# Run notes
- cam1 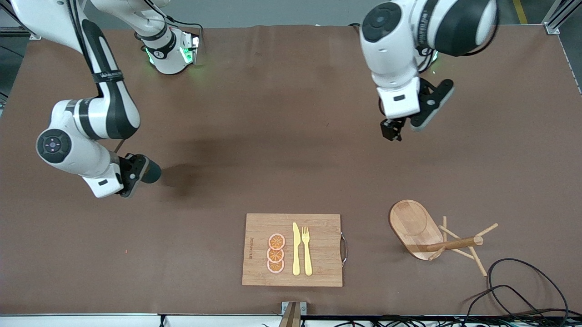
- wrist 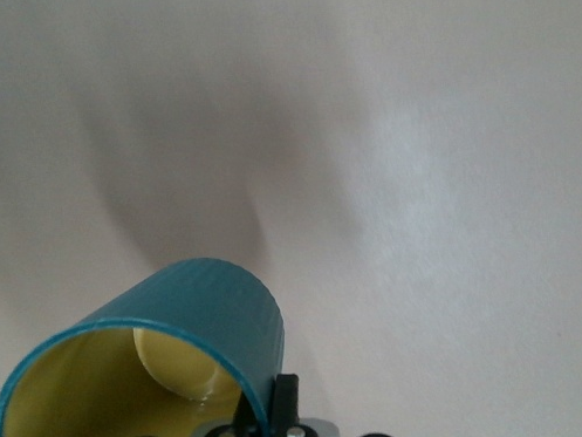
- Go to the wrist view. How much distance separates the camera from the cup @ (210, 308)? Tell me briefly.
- Close to 0.14 m.
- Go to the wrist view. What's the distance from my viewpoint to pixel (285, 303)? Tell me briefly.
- Maybe 0.29 m.
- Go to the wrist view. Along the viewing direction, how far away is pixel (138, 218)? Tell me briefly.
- Approximately 0.29 m.
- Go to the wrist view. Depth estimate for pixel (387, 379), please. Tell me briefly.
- 0.29 m, roughly.
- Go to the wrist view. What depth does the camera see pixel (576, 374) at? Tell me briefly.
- About 0.28 m from the camera.
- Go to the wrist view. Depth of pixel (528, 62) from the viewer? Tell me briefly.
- Maybe 0.25 m.
